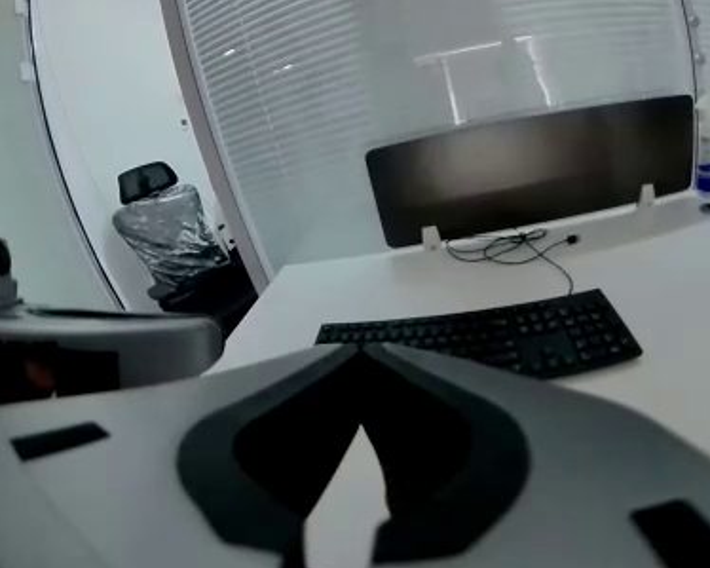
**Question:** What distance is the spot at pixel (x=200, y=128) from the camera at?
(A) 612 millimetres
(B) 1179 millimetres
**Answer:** A

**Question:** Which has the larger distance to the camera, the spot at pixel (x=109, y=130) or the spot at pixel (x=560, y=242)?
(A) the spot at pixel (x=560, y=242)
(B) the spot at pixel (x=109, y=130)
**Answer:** B

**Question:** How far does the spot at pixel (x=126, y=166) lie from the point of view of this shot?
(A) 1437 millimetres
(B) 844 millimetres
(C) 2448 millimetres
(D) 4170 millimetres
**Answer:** A

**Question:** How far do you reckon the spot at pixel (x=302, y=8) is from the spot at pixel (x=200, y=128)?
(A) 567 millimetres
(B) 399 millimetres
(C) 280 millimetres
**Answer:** B

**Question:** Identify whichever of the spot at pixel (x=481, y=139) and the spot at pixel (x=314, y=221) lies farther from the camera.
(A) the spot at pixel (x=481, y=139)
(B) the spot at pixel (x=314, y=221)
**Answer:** B

